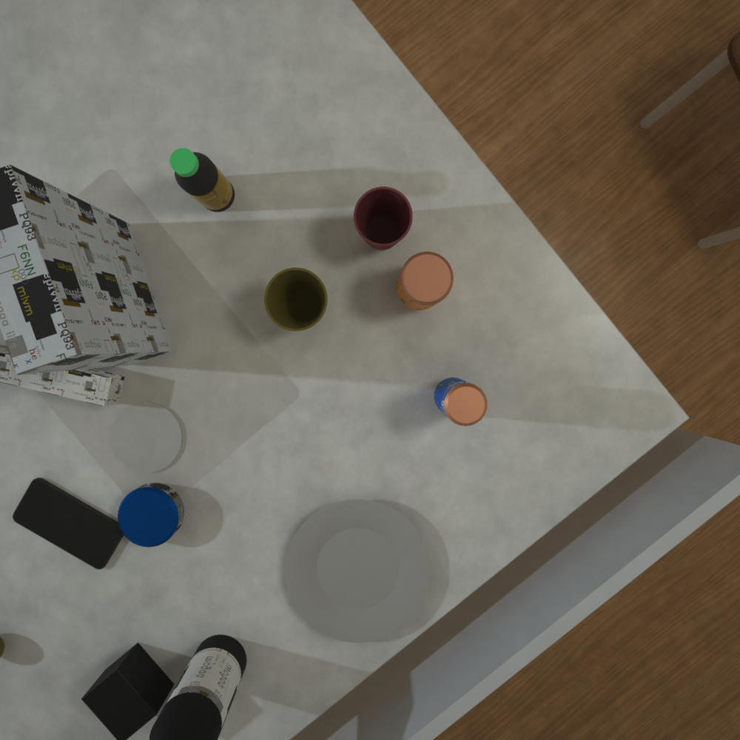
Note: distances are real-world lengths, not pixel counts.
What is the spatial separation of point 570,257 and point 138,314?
1.336 m

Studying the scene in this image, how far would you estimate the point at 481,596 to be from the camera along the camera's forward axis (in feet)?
3.229

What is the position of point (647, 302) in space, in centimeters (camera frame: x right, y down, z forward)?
(79.9, -19.5, 178.5)

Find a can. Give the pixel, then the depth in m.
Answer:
[424, 280], 0.761 m

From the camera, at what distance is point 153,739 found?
70.1 cm

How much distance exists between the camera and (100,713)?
32.77 inches

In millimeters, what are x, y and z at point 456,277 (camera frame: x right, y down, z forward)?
(123, -132, 883)

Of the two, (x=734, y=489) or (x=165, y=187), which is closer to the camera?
(x=734, y=489)

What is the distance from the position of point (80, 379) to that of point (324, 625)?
0.485 metres

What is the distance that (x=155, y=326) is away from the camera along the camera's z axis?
845 millimetres

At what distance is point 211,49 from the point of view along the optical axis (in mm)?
871

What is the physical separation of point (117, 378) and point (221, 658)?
1.342 feet

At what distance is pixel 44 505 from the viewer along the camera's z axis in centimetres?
89.0

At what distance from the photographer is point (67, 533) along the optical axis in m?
0.891

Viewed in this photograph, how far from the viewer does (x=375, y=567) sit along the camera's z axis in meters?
0.896

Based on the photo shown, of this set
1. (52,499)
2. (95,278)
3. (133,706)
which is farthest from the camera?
(52,499)

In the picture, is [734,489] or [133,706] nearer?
[734,489]

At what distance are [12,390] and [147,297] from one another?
0.811ft
